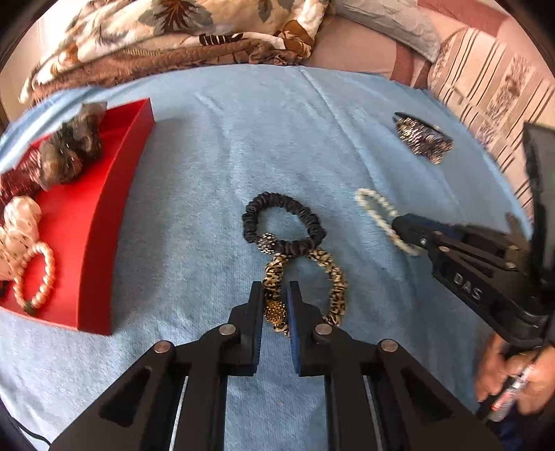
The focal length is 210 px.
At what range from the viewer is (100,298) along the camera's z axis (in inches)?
3.72

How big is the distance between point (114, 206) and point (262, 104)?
208 millimetres

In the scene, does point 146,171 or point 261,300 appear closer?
point 261,300

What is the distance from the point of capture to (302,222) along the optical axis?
154 millimetres

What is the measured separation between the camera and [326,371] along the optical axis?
0.06 m

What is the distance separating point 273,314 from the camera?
0.12 metres

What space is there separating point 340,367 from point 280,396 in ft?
0.21

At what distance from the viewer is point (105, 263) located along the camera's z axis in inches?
4.23

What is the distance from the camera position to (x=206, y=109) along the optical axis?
0.22 m

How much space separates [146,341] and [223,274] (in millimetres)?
67

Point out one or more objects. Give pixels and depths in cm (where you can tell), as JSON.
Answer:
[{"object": "leopard-print scrunchie", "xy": [333, 274], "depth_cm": 13.3}, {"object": "pink pearl bracelet", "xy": [35, 278]}, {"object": "red tray", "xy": [101, 222], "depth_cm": 10.6}, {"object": "black scrunchie", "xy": [284, 222], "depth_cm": 15.5}]

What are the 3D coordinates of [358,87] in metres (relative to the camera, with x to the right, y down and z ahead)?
(0.162, -0.283, 0.321)

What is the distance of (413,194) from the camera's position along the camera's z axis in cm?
19.1

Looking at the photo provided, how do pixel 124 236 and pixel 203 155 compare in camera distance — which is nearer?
pixel 124 236

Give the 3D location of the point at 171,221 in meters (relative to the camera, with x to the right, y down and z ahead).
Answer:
(-0.076, -0.008, 0.143)

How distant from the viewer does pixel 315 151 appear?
0.20 meters

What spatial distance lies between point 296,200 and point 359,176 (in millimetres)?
78

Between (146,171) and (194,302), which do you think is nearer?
(194,302)
